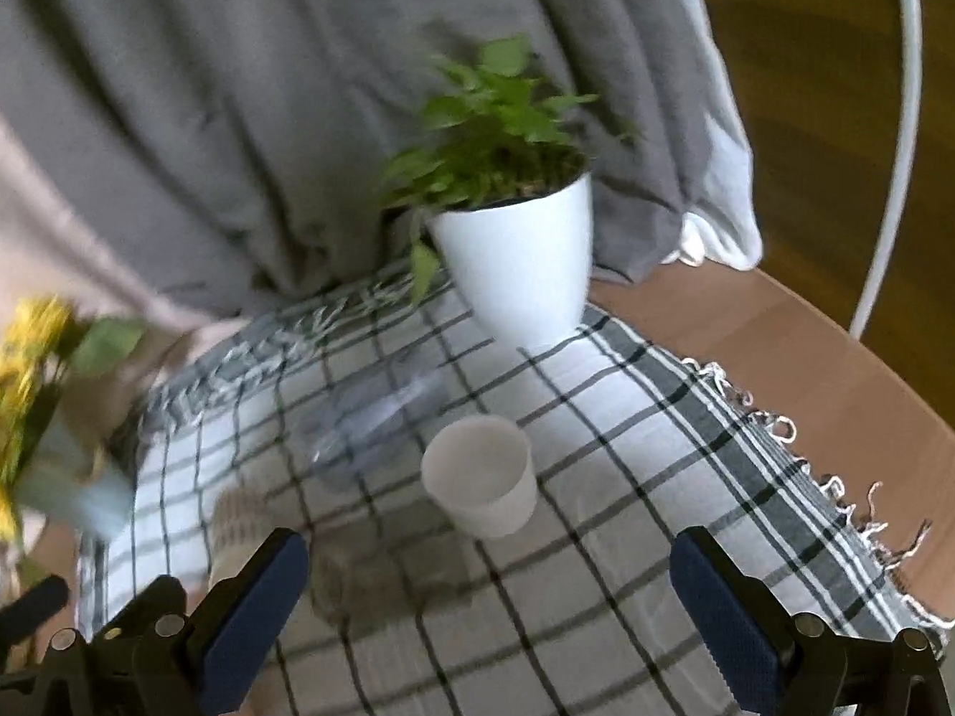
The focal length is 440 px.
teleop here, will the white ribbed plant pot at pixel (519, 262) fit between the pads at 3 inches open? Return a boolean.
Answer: False
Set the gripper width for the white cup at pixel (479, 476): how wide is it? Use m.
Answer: 0.067
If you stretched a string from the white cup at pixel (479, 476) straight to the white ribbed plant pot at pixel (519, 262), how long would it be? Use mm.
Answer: 170
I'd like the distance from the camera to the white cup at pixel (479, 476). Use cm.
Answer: 26.7
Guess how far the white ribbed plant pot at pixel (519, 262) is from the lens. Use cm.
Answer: 33.3
